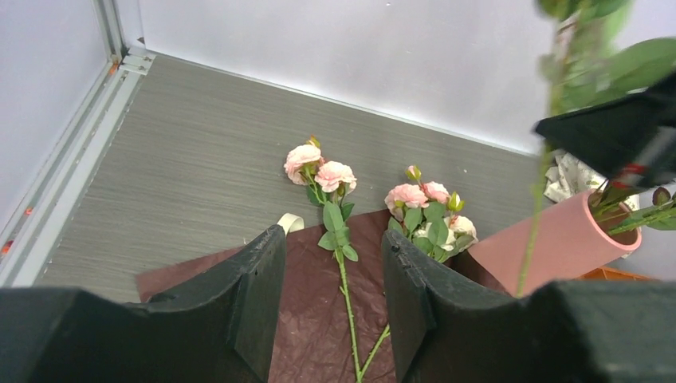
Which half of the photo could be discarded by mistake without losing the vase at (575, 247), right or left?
left
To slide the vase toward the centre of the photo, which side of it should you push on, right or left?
right
